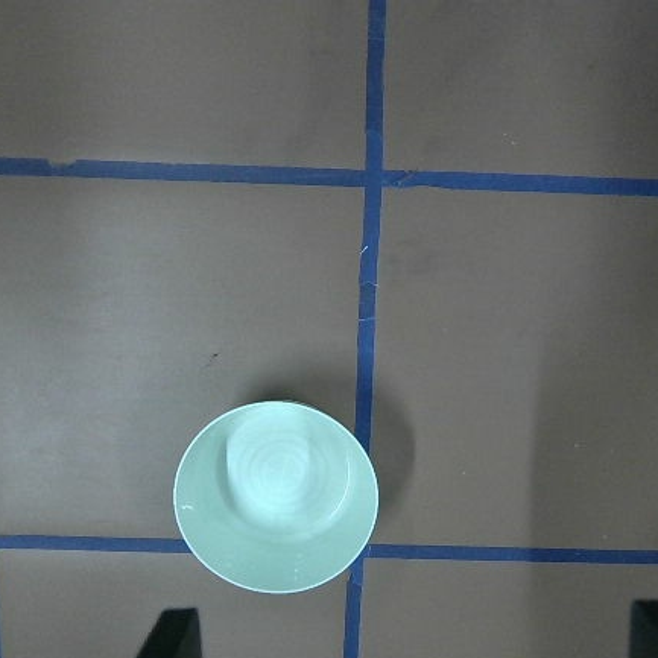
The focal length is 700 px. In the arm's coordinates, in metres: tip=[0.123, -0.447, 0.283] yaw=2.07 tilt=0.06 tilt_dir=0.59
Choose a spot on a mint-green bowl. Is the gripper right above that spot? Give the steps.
Mint-green bowl: pixel (275, 493)
Spot straight below the gripper: (377, 387)
Error right in the image: about -0.066 m
Error up in the image: about -0.068 m
Image right, in the arm's axes = (cos(yaw), sin(yaw)) = (cos(2.07), sin(2.07)) = (-0.479, 0.878)
Image up, in the arm's axes = (-sin(yaw), cos(yaw)) = (-0.878, -0.479)
Move = error right * image right + error up * image up = -0.066 * (-0.479, 0.878) + (-0.068) * (-0.878, -0.479) = (0.091, -0.025) m
Goal = tip + move = (0.123, -0.447) + (0.091, -0.025) = (0.214, -0.472) m
Length of the move = sqrt(0.091^2 + (-0.025)^2) = 0.094 m
Lined up (within 0.02 m)? 0.094 >= 0.02, so no
